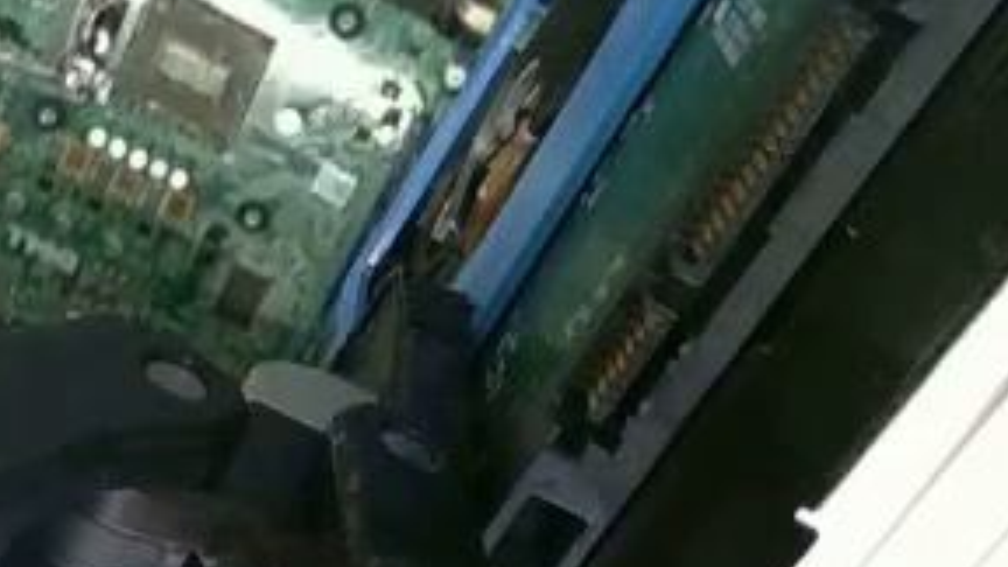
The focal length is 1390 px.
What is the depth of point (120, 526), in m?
0.108
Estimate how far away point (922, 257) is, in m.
0.116
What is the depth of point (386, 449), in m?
0.118
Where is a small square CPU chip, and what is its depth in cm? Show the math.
Position in the image: (190, 64)
Edge pixels: (135, 36), (253, 90)
Apparent size = √((253 - 135)² + (90 - 36)²) = 130 px
Physical size ≈ 4.1 cm
Distance = focal length · physical size / apparent size = 1390 · 4.1 / 130 = 43.8 cm
